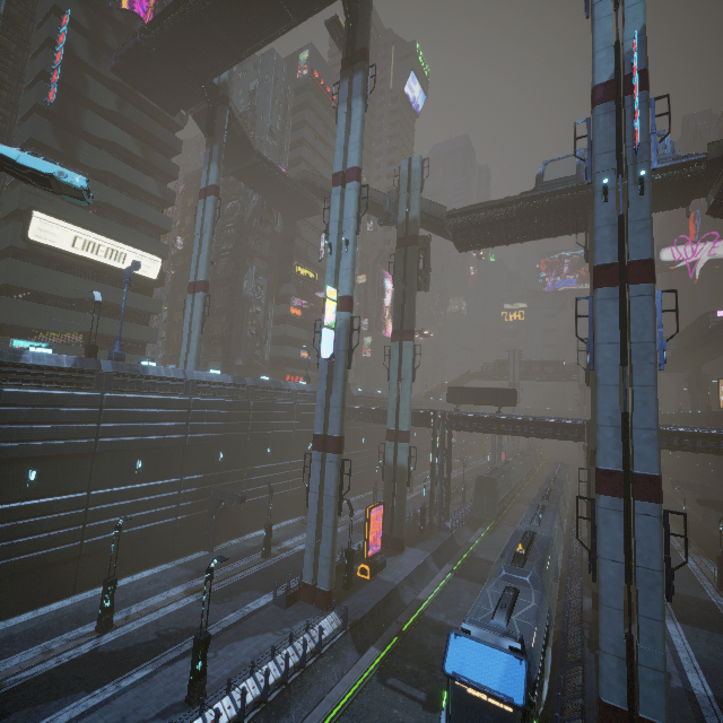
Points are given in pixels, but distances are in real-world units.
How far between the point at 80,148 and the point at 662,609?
4904cm

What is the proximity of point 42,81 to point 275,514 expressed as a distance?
42.0 m

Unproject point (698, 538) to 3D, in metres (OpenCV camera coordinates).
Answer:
(36.76, 19.27, 39.41)

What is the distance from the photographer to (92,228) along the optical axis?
31812 millimetres

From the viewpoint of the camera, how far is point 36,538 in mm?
19812

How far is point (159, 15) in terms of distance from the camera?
94.5 feet

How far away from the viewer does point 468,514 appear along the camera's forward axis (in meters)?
41.1

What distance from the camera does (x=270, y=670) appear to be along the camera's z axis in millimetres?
15711

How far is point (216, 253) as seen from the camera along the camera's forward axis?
49.3m

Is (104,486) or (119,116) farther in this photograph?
(119,116)

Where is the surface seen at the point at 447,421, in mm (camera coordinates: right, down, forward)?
(9241, 6463, 38656)

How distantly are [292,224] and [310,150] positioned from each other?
13.1 meters

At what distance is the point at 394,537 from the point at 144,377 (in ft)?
76.8

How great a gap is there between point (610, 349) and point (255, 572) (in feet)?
85.1

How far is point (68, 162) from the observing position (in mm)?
31656

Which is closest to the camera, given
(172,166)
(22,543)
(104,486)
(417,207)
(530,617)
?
(530,617)

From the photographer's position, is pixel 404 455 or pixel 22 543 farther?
pixel 404 455

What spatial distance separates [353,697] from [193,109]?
50163mm

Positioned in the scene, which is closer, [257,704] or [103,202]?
[257,704]

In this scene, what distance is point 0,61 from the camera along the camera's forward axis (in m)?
30.2

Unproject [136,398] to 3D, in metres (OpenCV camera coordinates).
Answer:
(-15.15, 2.47, 24.30)

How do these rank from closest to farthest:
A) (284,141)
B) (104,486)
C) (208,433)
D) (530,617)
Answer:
(530,617)
(104,486)
(208,433)
(284,141)

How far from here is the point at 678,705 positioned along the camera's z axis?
15922 mm
